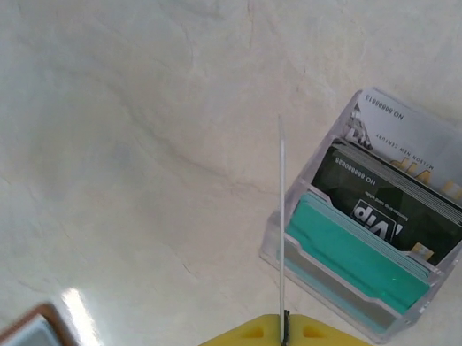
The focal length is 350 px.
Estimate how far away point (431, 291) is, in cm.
19.5
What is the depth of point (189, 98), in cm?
29.7
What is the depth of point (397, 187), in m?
0.198
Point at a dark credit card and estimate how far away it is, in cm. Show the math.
Location: (373, 201)
Edge pixels: (318, 170), (452, 248)
Apparent span = √((452 - 318)² + (248 - 170)²) = 155 px
Physical span ≈ 8.9 cm
Depth = focal length × physical span / apparent span = 350 × 8.9 / 155 = 20.1 cm
